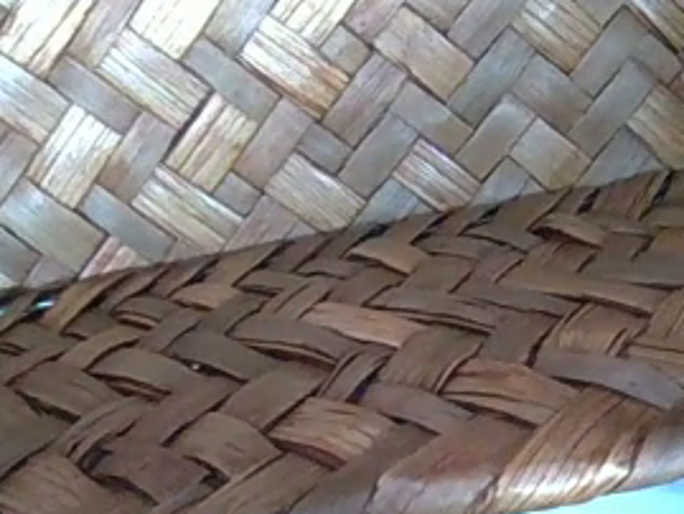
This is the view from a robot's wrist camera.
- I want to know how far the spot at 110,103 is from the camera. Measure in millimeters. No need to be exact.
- about 141 millimetres
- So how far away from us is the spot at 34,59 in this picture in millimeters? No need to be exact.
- about 138 millimetres
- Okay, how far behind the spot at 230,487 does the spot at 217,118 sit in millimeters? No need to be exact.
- about 59 millimetres
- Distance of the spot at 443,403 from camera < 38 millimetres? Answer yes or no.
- no
